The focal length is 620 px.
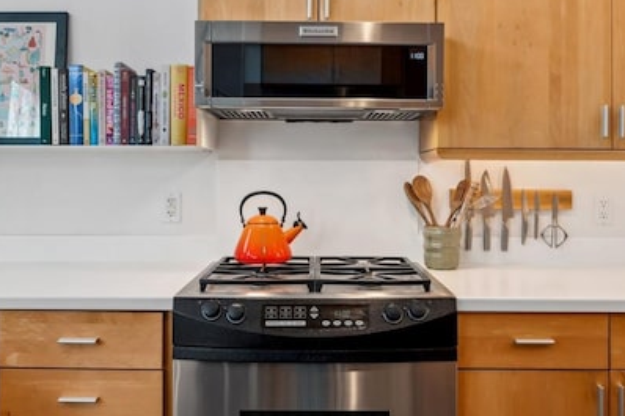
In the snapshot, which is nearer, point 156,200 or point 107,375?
point 107,375

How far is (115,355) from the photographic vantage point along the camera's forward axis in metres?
1.62

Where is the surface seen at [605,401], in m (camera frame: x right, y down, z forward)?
(0.74, 0.49, 1.59)

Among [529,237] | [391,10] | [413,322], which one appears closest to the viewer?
[413,322]

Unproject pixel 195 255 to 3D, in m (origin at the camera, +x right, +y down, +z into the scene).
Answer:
(-0.42, 0.17, 2.24)

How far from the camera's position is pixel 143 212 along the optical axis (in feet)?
7.40

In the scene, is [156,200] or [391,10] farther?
[156,200]

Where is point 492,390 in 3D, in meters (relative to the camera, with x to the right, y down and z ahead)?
(0.46, 0.47, 1.61)

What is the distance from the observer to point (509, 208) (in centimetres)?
218

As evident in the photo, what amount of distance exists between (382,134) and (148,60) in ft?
2.87

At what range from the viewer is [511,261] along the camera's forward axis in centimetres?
220

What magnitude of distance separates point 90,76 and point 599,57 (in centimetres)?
158

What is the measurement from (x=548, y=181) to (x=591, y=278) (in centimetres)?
43

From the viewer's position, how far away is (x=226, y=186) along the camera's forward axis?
2.22 m

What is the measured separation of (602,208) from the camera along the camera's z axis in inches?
86.8

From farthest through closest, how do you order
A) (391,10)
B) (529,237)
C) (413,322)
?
(529,237) > (391,10) > (413,322)

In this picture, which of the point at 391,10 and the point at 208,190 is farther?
the point at 208,190

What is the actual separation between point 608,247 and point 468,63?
88 cm

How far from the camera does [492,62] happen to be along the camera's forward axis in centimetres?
188

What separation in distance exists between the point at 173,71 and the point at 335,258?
83 cm

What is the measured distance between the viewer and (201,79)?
183 cm

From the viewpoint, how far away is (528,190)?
219cm

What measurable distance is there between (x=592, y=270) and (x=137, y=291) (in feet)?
4.81
